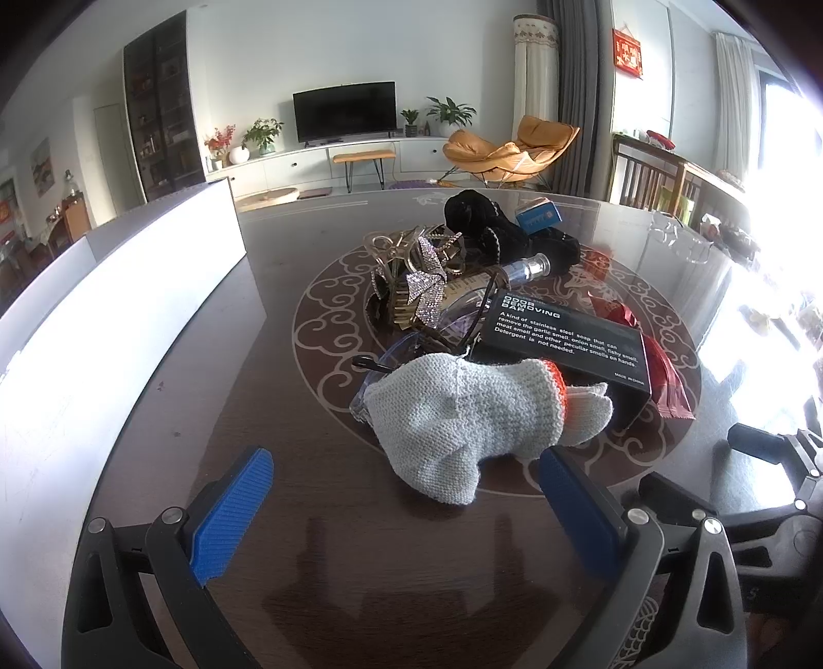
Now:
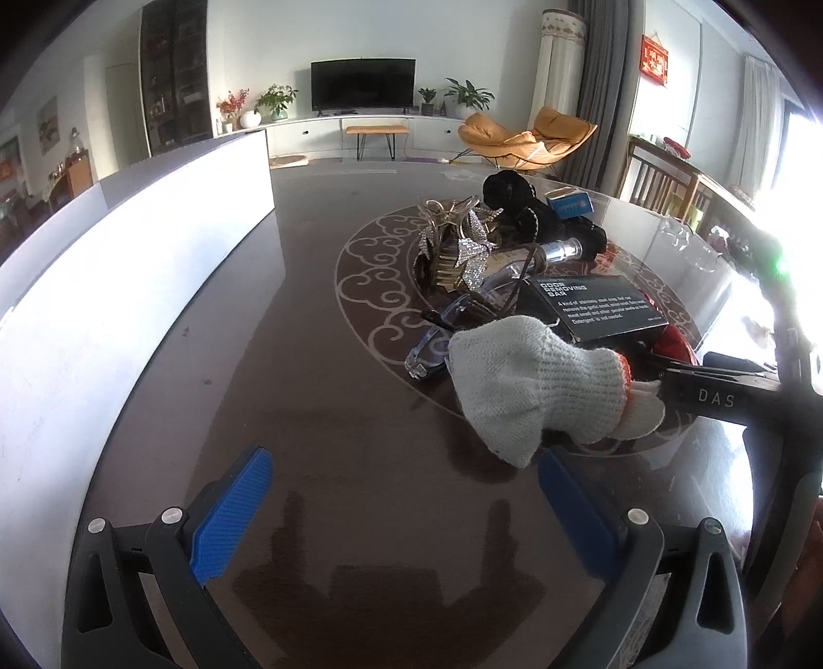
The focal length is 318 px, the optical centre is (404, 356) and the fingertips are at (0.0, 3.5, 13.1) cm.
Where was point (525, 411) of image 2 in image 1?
[452, 453]
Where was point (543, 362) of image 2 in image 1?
[460, 397]
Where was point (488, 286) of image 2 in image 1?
[445, 319]
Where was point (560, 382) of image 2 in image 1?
[484, 413]
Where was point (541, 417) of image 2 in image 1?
[473, 453]
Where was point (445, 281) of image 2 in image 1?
[400, 318]
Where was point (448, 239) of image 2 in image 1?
[404, 272]
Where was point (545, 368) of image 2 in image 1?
[463, 403]
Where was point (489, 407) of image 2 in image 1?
[413, 459]
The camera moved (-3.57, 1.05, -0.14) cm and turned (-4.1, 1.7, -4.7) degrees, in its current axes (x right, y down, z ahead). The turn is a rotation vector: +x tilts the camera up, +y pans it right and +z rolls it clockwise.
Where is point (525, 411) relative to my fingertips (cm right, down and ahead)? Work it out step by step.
In image 1: (452, 453)
Lens distortion: too large to triangulate
Depth by eye ≈ 11.5 cm
Right of the camera ≈ 4.7 cm
Down from the camera ≈ 2.1 cm
Offset = (right, down, depth) − fingertips = (4.7, 2.1, 11.5) − (0.0, 3.5, 13.1) = (4.7, -1.4, -1.6) cm
Between the fingers? maybe
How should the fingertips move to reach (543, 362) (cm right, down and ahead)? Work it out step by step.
In image 1: (460, 397)
Lens distortion: too large to triangulate
Depth by eye ≈ 11.6 cm
Right of the camera ≈ 5.5 cm
Down from the camera ≈ 0.2 cm
Offset = (right, down, depth) − fingertips = (5.5, 0.2, 11.6) − (0.0, 3.5, 13.1) = (5.5, -3.3, -1.5) cm
Between the fingers? no
